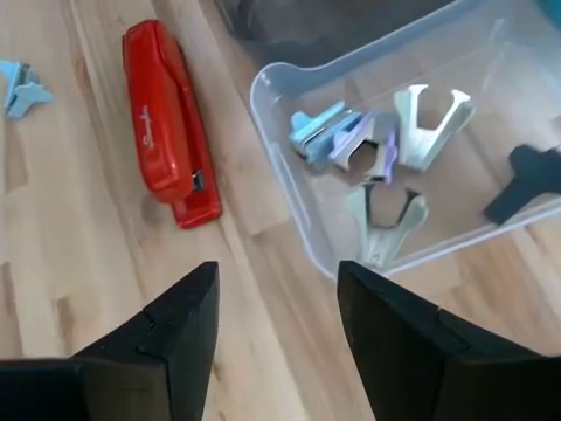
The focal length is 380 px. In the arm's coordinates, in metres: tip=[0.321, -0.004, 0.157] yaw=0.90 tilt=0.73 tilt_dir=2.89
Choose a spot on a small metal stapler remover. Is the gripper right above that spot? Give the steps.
Small metal stapler remover: at (421, 140)
Spot straight below the gripper: (347, 304)
Error right in the picture ≈ 0.058 m
Error up in the picture ≈ 0.104 m
Picture right, in the arm's axes = (cos(yaw), sin(yaw)) = (cos(0.90), sin(0.90)) = (0.622, 0.783)
Picture up, in the arm's axes = (-sin(yaw), cos(yaw)) = (-0.783, 0.622)
Move = error right · picture right + error up · picture up = 0.058 · (0.622, 0.783) + 0.104 · (-0.783, 0.622) = (-0.045, 0.110) m
Goal = tip + move = (0.321, -0.004) + (-0.045, 0.110) = (0.276, 0.106) m
Distance to move = √((-0.045)² + 0.110²) = 0.119 m
Lined up (within 0.02 m)? 0.119 ≥ 0.02, so no
